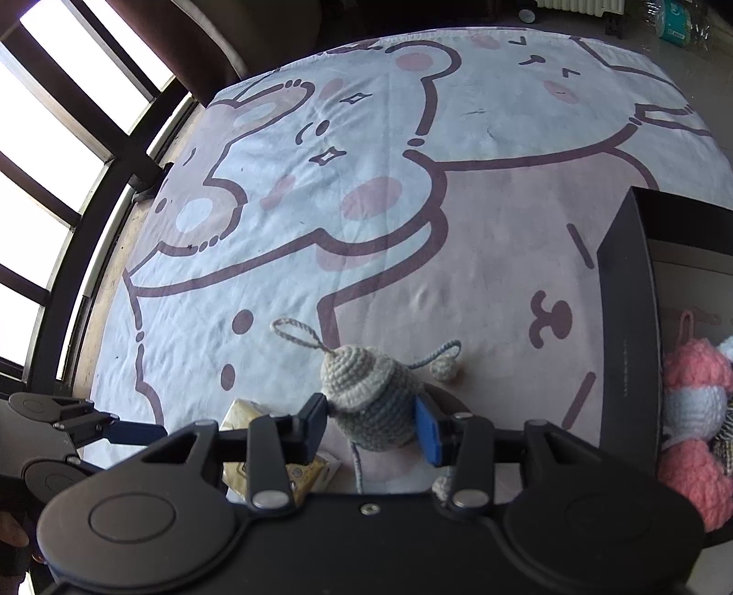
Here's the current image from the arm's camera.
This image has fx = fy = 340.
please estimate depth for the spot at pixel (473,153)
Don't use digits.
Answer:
twenty-four centimetres
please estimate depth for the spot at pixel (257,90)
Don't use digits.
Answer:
thirty-nine centimetres
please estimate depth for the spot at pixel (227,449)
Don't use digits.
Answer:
nine centimetres
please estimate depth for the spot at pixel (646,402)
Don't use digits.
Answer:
eleven centimetres
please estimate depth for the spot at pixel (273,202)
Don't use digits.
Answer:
twenty-eight centimetres
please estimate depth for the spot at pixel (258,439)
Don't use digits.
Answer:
eight centimetres
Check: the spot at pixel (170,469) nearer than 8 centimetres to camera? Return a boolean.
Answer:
true
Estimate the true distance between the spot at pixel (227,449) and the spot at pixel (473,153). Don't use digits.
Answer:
twenty-six centimetres
